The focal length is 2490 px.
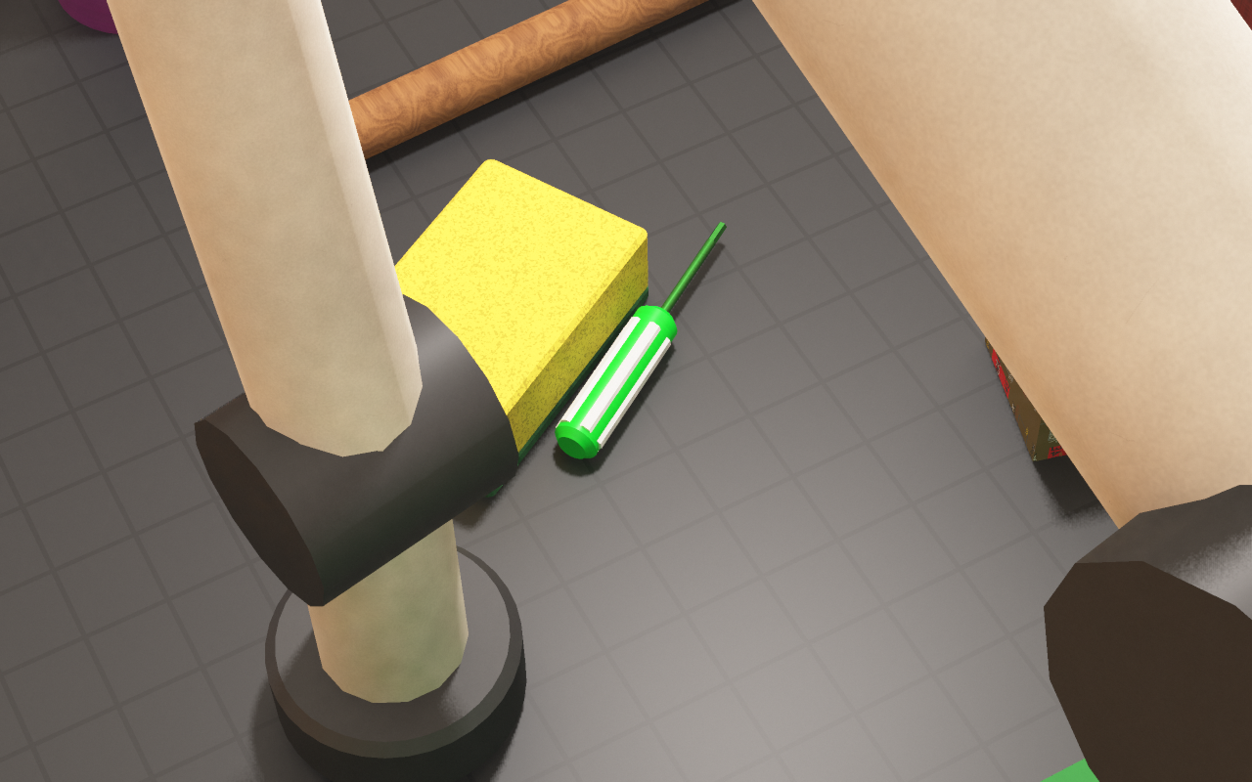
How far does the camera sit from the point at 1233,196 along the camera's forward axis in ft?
1.004

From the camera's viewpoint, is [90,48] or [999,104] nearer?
[999,104]

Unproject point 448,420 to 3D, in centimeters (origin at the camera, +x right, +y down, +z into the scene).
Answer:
(-5.2, 0.9, 73.4)

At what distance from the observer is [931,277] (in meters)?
0.979

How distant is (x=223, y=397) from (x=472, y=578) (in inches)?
5.89

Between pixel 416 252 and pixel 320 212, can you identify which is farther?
pixel 416 252

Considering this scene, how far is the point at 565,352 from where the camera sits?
923 millimetres

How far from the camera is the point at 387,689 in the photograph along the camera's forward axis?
32.50 inches

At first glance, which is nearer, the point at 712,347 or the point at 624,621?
the point at 624,621

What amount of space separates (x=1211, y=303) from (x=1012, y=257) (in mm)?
26

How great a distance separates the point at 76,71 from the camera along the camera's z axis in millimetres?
1054

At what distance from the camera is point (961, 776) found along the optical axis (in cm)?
85.1

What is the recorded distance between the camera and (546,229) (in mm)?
946

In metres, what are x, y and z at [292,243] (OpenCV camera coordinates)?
(-0.089, -0.039, 0.663)

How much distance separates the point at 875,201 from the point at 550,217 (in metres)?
0.141

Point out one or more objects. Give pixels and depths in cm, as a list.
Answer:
- screwdriver (624, 369): 93.2 cm

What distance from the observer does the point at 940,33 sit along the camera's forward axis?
0.312 m

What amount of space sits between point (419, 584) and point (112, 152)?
0.327 metres
